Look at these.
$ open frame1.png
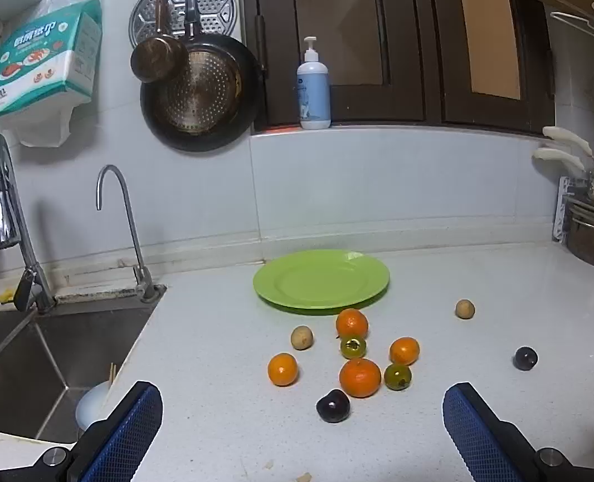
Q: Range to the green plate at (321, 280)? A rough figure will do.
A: The green plate at (321, 280) sits about 563 mm away.
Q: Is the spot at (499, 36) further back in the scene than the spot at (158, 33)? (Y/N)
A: Y.
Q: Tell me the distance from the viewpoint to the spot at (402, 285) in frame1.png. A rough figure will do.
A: It's 530 mm away.
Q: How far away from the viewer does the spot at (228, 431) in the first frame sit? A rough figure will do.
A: 277 mm.
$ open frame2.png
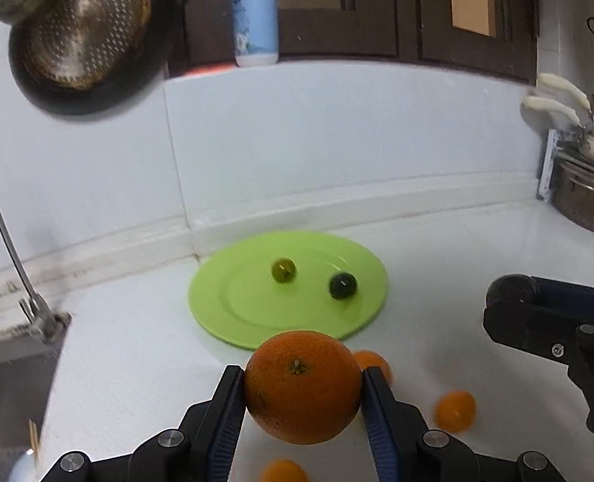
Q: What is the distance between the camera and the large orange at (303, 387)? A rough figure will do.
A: The camera is 90 mm from the large orange at (303, 387).
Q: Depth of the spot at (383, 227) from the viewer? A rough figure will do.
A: Its depth is about 515 mm.
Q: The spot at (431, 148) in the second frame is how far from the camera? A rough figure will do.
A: Looks like 520 mm.
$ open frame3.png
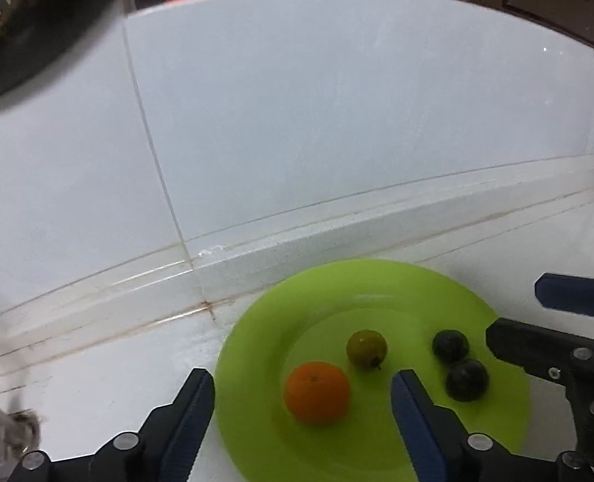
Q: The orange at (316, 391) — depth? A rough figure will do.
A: The depth is 182 mm.
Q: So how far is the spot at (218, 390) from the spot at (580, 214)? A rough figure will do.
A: Somewhere around 518 mm.
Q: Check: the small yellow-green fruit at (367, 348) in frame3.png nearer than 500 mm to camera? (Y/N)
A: Y.
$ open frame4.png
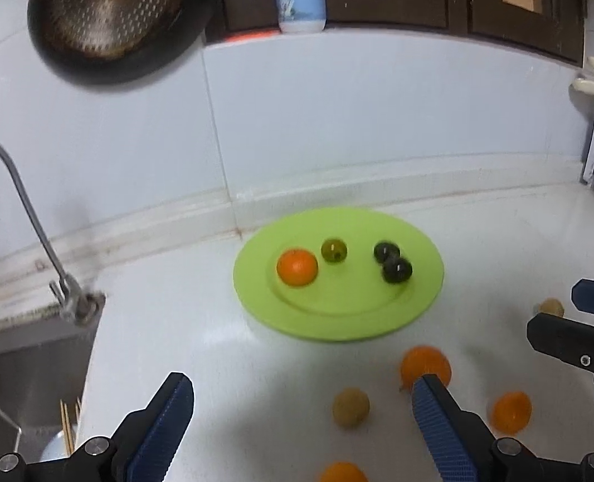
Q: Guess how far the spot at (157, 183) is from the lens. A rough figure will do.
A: 410 mm, roughly.
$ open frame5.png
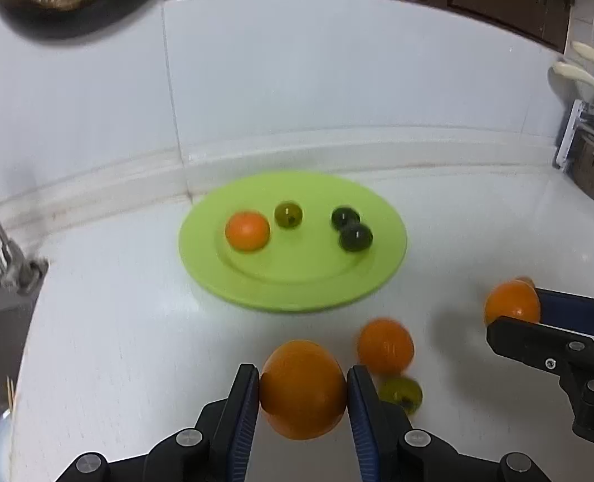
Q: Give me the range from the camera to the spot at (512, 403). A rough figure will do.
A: Looks like 193 mm.
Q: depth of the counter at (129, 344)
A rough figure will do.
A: Roughly 239 mm.
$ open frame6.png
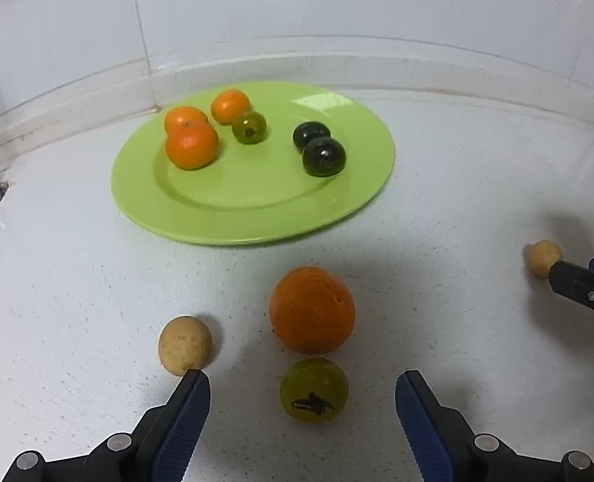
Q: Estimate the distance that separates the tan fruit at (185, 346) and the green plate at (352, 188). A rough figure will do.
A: Roughly 140 mm.
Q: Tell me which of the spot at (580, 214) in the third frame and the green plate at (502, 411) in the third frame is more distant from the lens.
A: The spot at (580, 214) in the third frame.
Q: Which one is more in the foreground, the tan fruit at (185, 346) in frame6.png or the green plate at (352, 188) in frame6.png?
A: It's the tan fruit.
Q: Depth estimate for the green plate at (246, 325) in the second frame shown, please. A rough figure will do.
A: About 320 mm.
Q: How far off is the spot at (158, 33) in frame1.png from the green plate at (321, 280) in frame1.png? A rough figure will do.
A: Approximately 532 mm.
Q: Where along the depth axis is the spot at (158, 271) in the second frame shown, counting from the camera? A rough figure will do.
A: About 445 mm.
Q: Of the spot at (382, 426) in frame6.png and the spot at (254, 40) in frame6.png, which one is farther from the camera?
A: I'd go with the spot at (254, 40) in frame6.png.
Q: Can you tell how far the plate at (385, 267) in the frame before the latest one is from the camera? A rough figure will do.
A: Approximately 286 mm.
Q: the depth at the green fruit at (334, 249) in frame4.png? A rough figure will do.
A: 361 mm from the camera.
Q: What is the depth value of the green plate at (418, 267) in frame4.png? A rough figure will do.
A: 339 mm from the camera.
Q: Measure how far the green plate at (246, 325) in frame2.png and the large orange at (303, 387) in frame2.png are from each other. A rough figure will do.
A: About 239 mm.
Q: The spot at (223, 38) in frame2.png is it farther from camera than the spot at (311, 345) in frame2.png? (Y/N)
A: Y.
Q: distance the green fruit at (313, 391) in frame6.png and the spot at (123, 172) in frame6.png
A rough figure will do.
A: Somewhere around 211 mm.
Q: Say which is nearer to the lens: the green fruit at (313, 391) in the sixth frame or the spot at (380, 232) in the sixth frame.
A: The green fruit at (313, 391) in the sixth frame is closer to the camera.
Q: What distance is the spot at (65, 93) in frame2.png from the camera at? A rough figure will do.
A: Approximately 303 mm.
